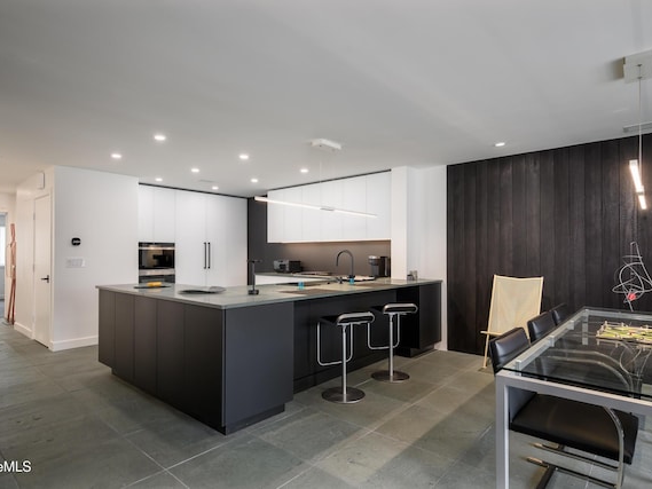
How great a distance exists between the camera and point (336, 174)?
580 centimetres

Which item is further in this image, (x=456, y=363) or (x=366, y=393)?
(x=456, y=363)

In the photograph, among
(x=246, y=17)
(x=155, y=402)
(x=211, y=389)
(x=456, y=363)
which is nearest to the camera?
(x=246, y=17)

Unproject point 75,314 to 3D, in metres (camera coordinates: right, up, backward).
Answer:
(-3.45, -0.96, -5.07)

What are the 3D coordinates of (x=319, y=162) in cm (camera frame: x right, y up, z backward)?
(-10, 109, -500)

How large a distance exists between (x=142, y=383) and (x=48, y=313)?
2.70 metres

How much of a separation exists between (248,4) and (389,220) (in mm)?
4011

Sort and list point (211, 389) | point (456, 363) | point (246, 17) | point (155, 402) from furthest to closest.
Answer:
point (456, 363)
point (155, 402)
point (211, 389)
point (246, 17)

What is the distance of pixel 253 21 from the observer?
6.28ft

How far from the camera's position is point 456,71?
8.33ft

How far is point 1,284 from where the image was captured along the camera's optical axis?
10.1 m

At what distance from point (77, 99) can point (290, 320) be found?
237 centimetres

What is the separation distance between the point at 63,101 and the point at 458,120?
3.28 m

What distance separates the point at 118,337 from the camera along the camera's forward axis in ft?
12.4

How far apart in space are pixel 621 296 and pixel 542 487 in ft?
9.10

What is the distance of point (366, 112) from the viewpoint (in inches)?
127

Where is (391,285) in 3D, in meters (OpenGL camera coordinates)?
(0.73, -0.47, -4.32)

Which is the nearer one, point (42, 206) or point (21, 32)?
point (21, 32)

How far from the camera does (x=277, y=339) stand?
3000 mm

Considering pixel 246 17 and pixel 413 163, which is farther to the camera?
pixel 413 163

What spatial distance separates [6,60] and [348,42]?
2.06 meters

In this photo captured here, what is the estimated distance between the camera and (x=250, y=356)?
280cm

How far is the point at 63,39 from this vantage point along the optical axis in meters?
2.01
